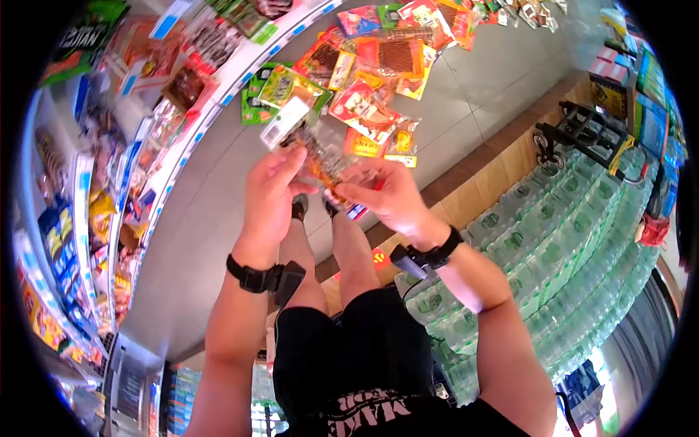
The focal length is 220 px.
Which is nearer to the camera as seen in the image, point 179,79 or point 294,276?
point 294,276

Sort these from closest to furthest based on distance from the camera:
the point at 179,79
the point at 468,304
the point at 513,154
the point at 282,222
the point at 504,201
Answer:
the point at 282,222
the point at 468,304
the point at 179,79
the point at 513,154
the point at 504,201

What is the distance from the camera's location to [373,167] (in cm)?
29.2

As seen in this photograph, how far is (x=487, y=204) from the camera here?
3.601 ft

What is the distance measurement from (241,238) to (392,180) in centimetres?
21.2

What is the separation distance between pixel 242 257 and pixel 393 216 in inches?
8.16

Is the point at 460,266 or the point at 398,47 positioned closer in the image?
the point at 460,266

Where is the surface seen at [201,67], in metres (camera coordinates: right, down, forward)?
(-0.506, -0.486, 0.485)

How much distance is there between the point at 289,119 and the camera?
0.830 feet

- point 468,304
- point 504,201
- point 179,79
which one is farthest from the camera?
point 504,201

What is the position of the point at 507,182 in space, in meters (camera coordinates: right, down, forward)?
(0.868, -0.178, 1.044)

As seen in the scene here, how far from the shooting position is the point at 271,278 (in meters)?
0.29

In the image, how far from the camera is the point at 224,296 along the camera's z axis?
0.26 meters

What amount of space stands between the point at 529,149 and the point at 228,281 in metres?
1.42

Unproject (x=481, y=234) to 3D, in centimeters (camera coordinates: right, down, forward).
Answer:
(67.6, 10.7, 105.1)

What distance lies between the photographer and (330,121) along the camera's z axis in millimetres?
1525

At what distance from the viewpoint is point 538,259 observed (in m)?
0.78

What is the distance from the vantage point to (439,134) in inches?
38.04

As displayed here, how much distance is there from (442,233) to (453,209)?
846 mm

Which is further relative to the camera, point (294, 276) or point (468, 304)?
point (468, 304)

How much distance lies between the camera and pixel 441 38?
666 mm

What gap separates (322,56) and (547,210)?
50.98 inches

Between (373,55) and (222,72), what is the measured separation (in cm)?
56.5
